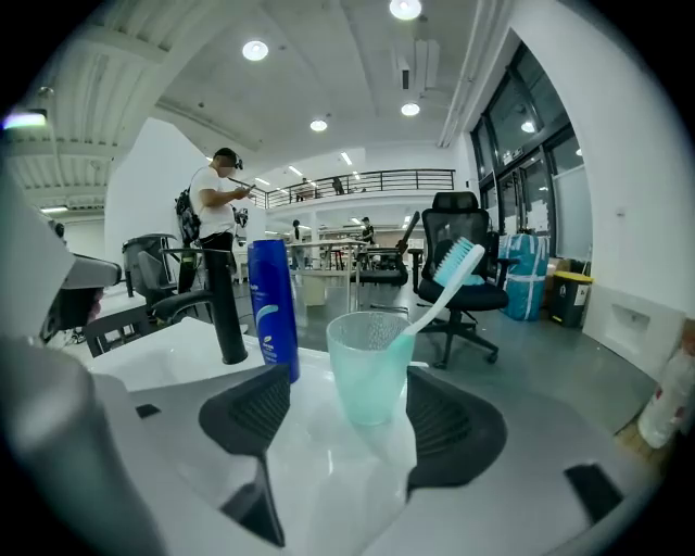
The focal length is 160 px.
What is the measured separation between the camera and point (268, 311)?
0.165 metres

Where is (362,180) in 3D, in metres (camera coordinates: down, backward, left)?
(-3.641, -5.265, -0.532)

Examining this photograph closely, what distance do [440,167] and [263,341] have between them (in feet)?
21.659

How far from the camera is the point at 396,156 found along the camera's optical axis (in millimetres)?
4722

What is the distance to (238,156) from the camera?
104.3cm

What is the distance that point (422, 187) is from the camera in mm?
4747

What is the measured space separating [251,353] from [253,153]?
8.095 meters

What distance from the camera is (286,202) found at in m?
6.147

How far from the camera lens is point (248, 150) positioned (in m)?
4.893

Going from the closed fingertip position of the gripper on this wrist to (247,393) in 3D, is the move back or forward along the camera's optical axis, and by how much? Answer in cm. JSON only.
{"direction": "back", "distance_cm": 4.8}

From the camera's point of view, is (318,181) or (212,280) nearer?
(212,280)

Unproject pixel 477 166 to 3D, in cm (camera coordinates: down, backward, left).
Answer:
(-323.1, -325.6, -360.8)

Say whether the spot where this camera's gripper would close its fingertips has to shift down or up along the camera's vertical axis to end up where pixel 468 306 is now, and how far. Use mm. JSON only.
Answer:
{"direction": "down", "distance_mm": 63}

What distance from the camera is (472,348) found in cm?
90.2

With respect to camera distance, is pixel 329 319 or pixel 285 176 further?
pixel 285 176

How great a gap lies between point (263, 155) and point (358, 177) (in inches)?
158.48

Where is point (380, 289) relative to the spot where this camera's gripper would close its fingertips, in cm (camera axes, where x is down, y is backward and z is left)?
(6.2, -272.0, -59.1)

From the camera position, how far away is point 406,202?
189.55 inches

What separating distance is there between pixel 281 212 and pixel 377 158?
411.6 cm

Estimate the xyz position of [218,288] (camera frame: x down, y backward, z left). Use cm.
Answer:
(0.8, -20.1, 18.5)

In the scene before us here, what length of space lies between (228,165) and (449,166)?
6227mm

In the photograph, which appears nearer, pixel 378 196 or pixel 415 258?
pixel 415 258

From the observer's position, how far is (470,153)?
10.553 feet

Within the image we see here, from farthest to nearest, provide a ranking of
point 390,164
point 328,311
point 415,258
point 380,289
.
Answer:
point 390,164, point 380,289, point 328,311, point 415,258

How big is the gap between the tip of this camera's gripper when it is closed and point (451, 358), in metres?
1.039

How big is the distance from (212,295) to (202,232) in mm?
1215

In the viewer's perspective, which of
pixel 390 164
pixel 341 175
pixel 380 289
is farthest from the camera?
pixel 341 175
